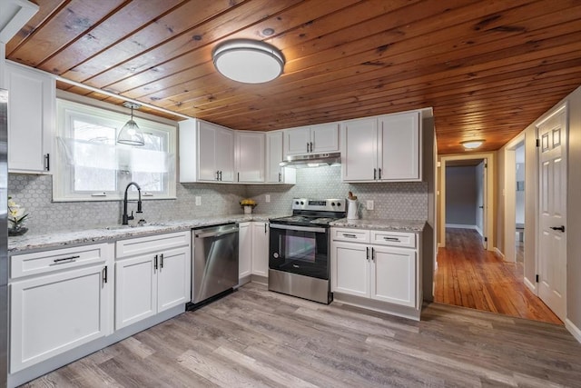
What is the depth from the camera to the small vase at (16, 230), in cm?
201.6
